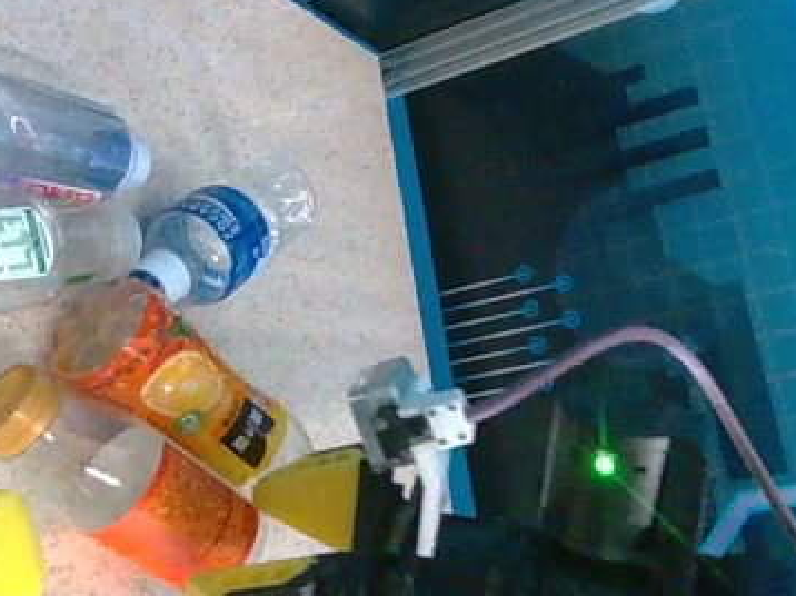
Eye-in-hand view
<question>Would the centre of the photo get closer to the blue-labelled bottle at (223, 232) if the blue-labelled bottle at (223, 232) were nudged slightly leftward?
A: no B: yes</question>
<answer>A: no</answer>
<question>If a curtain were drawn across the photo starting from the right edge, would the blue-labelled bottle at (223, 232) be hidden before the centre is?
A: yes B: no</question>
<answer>B: no</answer>
